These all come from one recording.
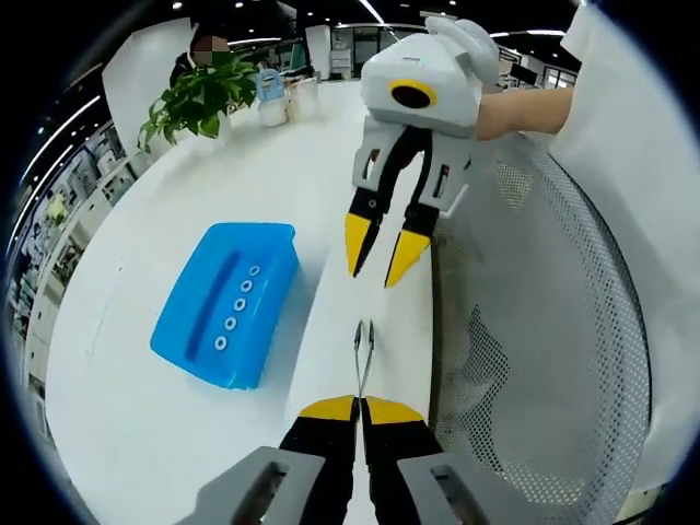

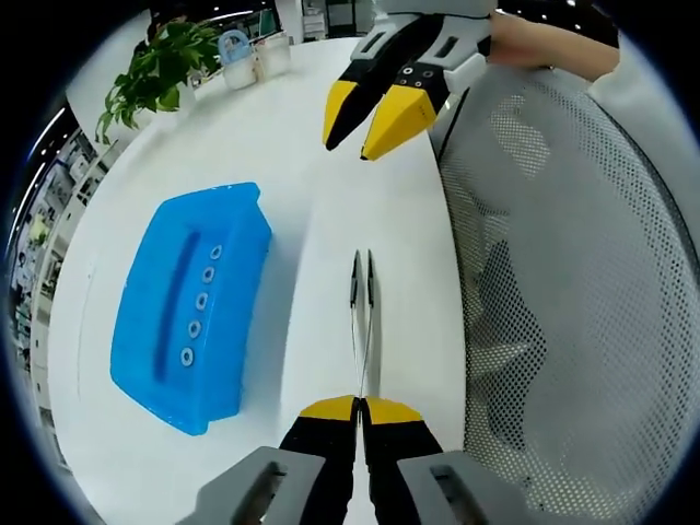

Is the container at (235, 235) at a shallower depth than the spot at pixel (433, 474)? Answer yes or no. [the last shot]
No

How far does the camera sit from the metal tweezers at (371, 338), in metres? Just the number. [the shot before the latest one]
0.212

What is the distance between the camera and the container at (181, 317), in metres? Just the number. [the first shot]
0.189

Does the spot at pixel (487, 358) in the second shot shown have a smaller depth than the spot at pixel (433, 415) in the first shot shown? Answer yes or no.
Yes

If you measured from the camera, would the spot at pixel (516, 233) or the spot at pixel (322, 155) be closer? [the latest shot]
spot at pixel (516, 233)

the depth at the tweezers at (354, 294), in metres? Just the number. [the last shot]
0.160

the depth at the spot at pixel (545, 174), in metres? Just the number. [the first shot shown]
0.159

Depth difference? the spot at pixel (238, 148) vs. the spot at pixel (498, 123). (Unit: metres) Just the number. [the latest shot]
0.087

